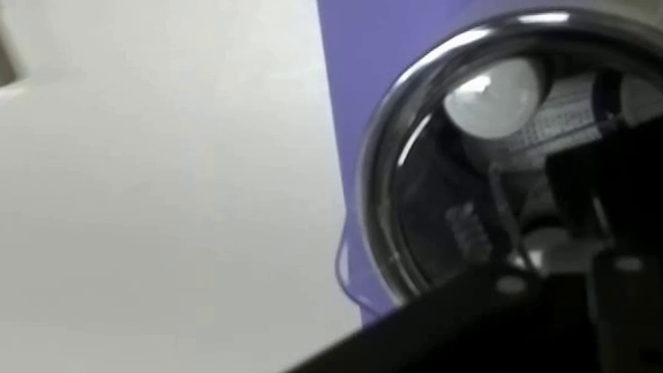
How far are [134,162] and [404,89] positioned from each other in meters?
0.17

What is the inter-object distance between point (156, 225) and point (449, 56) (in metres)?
0.18

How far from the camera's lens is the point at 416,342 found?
10.7 cm

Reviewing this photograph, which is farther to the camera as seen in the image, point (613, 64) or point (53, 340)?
point (53, 340)

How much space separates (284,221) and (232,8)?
76 millimetres

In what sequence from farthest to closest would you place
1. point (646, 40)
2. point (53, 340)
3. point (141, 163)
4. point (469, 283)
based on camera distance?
point (53, 340) → point (141, 163) → point (646, 40) → point (469, 283)

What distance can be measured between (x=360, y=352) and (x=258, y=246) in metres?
0.21

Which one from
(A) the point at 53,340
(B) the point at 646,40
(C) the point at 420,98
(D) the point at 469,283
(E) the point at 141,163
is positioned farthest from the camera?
(A) the point at 53,340

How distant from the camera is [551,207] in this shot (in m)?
0.17

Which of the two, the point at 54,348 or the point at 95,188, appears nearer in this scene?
the point at 95,188

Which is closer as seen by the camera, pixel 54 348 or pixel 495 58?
pixel 495 58

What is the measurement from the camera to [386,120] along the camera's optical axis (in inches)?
6.79

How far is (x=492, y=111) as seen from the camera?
0.17m

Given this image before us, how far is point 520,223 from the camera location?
177 millimetres

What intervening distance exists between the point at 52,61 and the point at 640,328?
0.26 meters

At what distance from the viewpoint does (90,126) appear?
317 millimetres

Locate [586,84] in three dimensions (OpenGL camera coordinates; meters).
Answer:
(0.053, 0.021, -0.171)

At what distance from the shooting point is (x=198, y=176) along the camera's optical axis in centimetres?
31.1

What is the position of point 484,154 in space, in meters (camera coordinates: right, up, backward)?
(0.033, 0.007, -0.178)

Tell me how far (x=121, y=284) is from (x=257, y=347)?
57mm

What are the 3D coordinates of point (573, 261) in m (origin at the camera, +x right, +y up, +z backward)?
(0.047, -0.015, -0.161)

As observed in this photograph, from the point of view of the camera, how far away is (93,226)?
33.3 cm

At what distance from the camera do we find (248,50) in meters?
0.29
